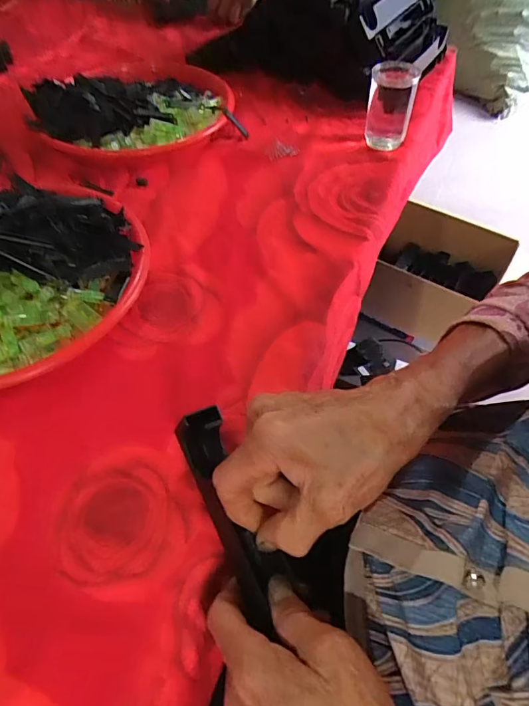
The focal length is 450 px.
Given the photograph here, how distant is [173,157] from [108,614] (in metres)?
0.450

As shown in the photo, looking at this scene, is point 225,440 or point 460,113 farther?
point 460,113

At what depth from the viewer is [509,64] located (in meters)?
1.900

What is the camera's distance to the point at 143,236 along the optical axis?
1.376ft

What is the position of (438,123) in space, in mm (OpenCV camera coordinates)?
(296, -389, 770)

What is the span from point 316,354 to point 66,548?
226 millimetres

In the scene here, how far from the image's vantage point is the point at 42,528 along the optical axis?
0.293m

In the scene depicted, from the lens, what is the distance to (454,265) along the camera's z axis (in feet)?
3.594

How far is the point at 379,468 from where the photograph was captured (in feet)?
0.748

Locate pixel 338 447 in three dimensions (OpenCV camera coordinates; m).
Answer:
(0.037, 0.047, 0.227)

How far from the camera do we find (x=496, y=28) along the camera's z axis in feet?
6.178

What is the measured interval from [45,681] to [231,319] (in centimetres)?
27.2

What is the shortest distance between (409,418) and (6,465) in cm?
27.2

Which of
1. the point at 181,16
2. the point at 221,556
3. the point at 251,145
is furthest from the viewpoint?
the point at 181,16

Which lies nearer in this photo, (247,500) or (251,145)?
(247,500)

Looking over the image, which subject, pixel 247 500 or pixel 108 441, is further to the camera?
pixel 108 441

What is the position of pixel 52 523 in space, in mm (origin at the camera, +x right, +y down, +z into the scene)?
(-137, 110, 294)

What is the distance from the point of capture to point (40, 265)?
0.370 metres

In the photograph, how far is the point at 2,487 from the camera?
31.0cm

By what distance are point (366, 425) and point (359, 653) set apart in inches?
4.20

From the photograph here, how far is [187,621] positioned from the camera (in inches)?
10.46

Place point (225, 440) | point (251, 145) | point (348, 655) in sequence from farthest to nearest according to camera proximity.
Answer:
point (251, 145), point (225, 440), point (348, 655)

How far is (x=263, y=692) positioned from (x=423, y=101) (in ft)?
2.357
